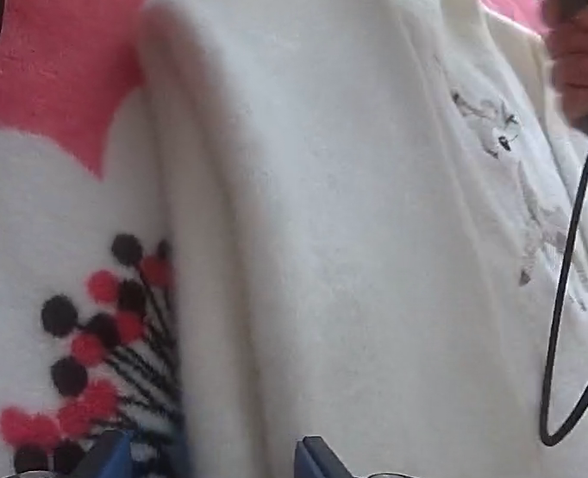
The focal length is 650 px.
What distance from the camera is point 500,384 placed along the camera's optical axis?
25.6cm

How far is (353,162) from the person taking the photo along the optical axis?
9.49 inches

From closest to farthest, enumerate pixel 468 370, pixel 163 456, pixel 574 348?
pixel 163 456 < pixel 468 370 < pixel 574 348

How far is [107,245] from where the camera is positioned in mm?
188

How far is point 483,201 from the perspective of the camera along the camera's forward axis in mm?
336

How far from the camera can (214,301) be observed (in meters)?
0.185

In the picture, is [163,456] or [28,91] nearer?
[163,456]

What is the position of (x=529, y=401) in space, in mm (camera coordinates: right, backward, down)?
(112, -283, 73)

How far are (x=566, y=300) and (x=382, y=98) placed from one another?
0.538ft

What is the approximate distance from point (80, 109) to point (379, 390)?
0.441ft

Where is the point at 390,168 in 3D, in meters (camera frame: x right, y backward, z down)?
(0.039, -0.259, -0.029)

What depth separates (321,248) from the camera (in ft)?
0.665

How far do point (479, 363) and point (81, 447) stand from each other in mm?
161

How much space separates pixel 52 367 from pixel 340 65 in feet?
0.578

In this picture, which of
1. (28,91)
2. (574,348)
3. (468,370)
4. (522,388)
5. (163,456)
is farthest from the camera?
(574,348)

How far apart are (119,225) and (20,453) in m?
0.078

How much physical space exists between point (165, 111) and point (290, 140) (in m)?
0.044

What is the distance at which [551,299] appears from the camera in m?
0.340

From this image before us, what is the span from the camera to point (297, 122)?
226 millimetres

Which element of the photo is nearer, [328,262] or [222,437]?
[222,437]

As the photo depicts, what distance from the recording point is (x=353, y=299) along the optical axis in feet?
0.672

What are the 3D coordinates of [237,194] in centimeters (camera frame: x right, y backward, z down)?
(-1.7, -19.3, -1.3)

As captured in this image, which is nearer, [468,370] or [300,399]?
[300,399]
